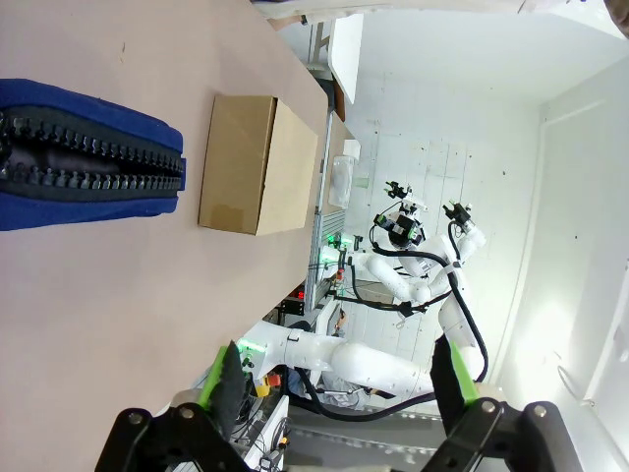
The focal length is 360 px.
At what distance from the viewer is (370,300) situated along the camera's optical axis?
109.11 inches

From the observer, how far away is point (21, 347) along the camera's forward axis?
0.669 feet

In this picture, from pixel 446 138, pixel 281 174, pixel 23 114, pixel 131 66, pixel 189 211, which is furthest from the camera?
pixel 446 138

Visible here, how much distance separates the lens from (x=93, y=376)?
0.958 ft

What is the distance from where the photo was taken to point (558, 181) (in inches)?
102.49

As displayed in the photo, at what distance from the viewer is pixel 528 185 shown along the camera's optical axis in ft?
10.029

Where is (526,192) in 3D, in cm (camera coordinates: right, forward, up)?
(209.3, 307.4, 48.6)

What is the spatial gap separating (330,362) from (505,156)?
301.2 centimetres

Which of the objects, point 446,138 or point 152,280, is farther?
point 446,138

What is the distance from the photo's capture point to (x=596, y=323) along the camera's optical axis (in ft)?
5.750

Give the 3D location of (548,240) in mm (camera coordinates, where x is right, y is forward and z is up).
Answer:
(2123, 2745, 9)

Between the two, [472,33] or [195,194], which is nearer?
[195,194]

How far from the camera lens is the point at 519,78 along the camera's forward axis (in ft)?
7.961

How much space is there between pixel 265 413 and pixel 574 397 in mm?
2077

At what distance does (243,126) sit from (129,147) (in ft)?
0.920

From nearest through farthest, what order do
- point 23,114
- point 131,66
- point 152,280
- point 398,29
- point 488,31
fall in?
point 23,114, point 131,66, point 152,280, point 488,31, point 398,29

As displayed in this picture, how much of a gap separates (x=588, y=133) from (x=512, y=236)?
4.565 feet

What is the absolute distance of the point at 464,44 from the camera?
2153 millimetres

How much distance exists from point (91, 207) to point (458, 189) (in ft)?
11.433

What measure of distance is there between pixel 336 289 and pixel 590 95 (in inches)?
98.46

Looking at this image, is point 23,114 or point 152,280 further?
point 152,280

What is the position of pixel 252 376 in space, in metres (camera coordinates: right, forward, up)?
(-0.180, 0.964, -0.387)

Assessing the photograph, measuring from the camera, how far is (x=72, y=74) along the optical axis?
0.714 ft
